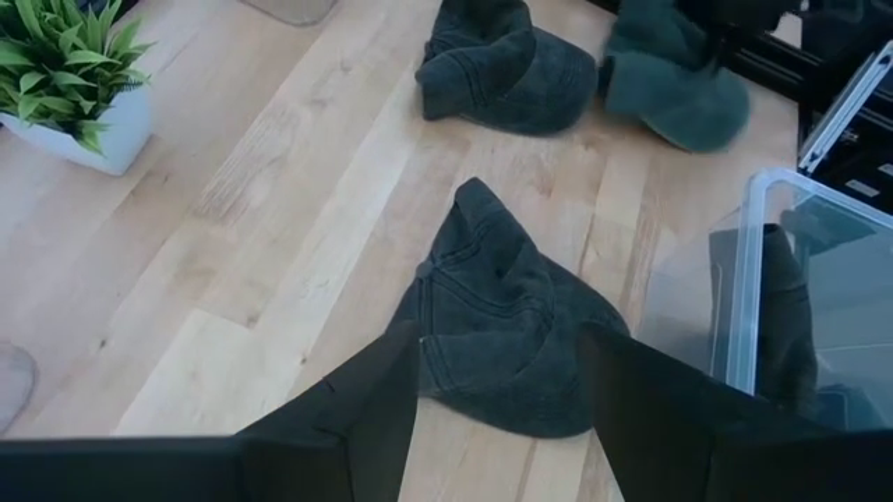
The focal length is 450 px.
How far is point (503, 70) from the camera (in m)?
0.428
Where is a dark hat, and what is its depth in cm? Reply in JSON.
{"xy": [509, 328], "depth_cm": 32.5}
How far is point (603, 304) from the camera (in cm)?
37.1
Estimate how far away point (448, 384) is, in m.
0.307
